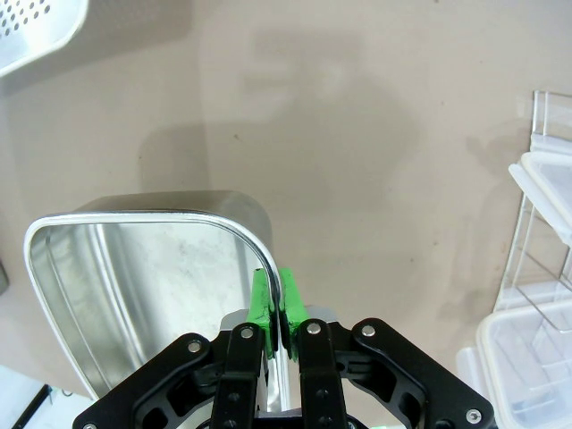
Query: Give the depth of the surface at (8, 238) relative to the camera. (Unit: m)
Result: around 0.289 m
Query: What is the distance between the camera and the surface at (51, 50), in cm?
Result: around 21.1 cm
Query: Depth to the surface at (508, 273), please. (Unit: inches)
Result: around 10.6 in
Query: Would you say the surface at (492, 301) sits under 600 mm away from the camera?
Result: yes
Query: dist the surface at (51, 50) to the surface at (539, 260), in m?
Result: around 0.520 m
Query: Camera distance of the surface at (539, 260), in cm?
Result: around 26.4 cm
